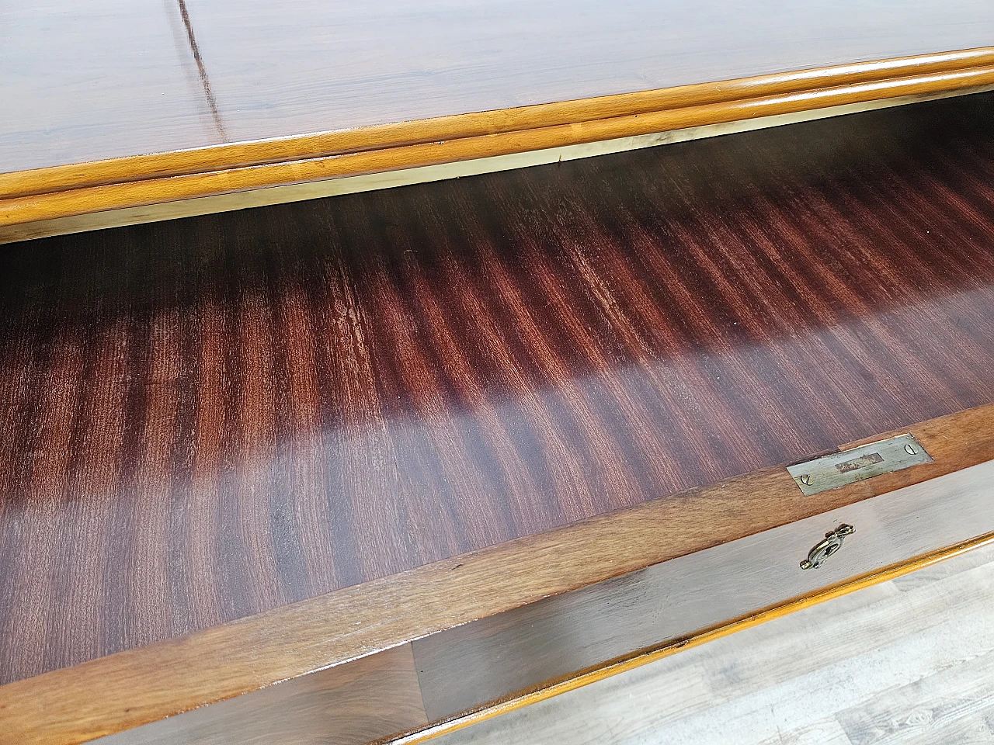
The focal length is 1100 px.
Looking at pixel (919, 255) and pixel (447, 408), what sits nearer the lens is pixel (447, 408).
The camera's distance to the metal lock plate seen at (858, 464) comes out to 0.548 m.
The range from the camera to pixel (691, 40) is 0.622 m.
The distance from the camera to pixel (523, 95) is 0.561 m.
